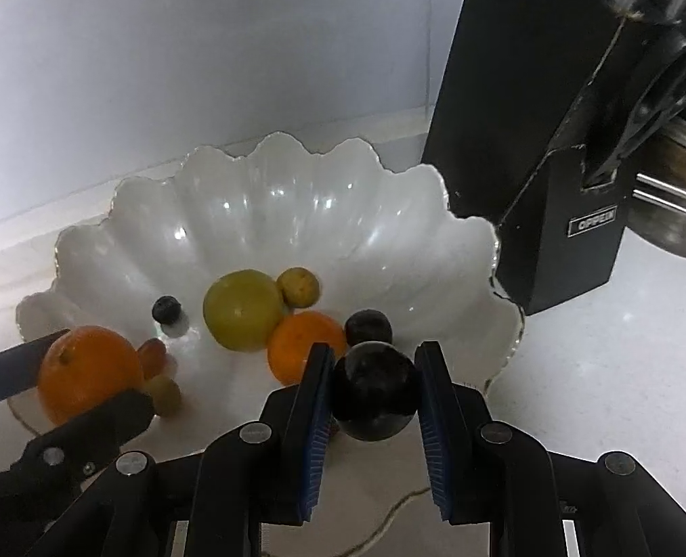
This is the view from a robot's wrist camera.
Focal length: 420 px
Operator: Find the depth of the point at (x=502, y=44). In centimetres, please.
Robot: 18.1
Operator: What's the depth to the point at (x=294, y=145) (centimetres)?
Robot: 30.1
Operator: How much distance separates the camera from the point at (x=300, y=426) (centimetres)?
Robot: 8.9
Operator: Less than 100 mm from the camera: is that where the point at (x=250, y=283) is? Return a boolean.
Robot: false
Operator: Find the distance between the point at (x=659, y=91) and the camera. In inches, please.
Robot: 4.9
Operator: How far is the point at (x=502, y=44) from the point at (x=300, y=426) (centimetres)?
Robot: 20.1
